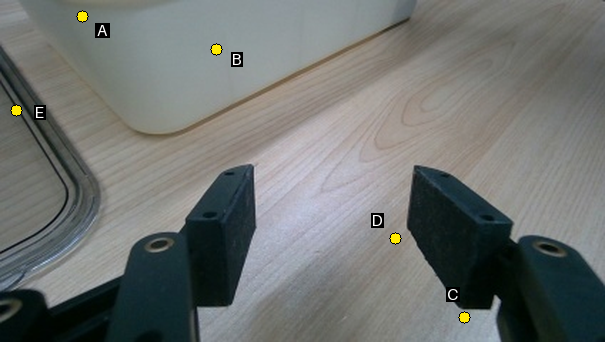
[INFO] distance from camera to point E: 185 mm.
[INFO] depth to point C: 117 mm.
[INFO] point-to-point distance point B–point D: 129 mm.
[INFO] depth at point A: 124 mm.
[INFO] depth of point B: 159 mm.
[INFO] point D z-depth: 138 mm.
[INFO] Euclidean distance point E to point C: 260 mm.
